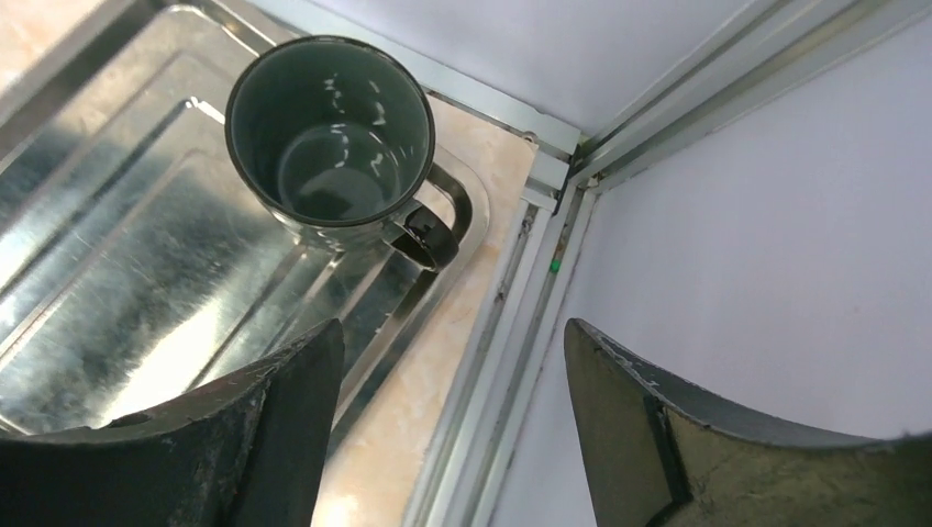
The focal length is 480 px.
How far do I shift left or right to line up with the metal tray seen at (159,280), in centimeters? left by 16.9 centimeters
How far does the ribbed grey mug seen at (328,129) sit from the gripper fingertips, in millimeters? 172 millimeters
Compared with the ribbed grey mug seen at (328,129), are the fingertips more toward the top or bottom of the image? bottom
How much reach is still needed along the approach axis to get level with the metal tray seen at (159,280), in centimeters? 8.6 centimeters
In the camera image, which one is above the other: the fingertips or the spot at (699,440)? the fingertips
